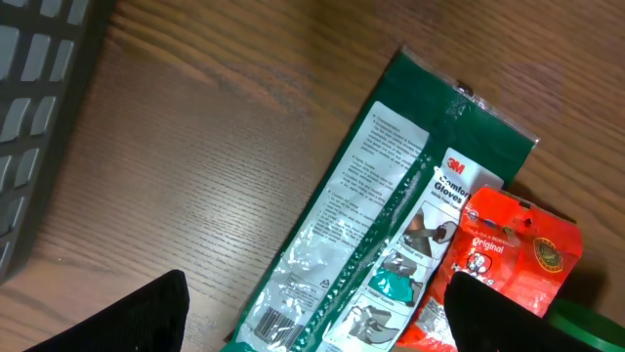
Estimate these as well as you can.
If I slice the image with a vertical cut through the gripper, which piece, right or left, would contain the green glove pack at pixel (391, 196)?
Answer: right
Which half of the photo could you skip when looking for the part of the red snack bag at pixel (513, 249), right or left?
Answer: left
